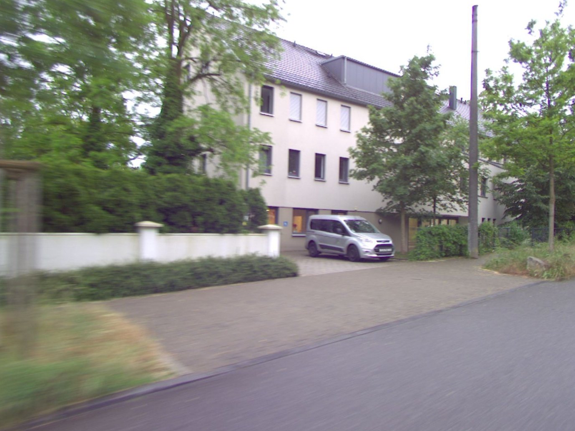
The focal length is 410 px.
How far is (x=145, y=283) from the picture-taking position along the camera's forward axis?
823cm

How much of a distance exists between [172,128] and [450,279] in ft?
29.7

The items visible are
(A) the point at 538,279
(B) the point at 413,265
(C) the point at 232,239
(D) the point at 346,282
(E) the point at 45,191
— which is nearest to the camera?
(E) the point at 45,191

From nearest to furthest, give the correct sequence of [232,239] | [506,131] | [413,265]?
1. [232,239]
2. [413,265]
3. [506,131]

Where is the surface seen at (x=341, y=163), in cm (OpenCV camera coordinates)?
(312, -295, 2437)

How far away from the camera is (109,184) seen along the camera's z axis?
8929 millimetres

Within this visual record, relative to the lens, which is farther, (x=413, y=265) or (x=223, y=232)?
(x=413, y=265)

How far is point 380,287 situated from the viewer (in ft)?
31.4

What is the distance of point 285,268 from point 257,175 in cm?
932

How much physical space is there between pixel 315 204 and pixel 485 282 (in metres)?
11.6

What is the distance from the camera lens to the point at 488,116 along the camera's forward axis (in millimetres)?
17943

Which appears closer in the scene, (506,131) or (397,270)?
(397,270)

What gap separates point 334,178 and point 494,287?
43.2 ft

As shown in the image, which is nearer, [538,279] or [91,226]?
[91,226]

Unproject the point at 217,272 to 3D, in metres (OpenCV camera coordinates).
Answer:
(-1.64, 1.28, 9.64)

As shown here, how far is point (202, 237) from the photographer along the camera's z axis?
10.3 meters

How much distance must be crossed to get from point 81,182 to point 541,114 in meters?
17.7

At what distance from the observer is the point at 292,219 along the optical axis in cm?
2100

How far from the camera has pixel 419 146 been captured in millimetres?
17589

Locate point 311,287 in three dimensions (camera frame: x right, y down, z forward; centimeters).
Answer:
(53, 156, 931)

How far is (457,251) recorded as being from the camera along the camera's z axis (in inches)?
737

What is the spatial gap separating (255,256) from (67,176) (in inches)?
203

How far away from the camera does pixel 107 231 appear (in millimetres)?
8743
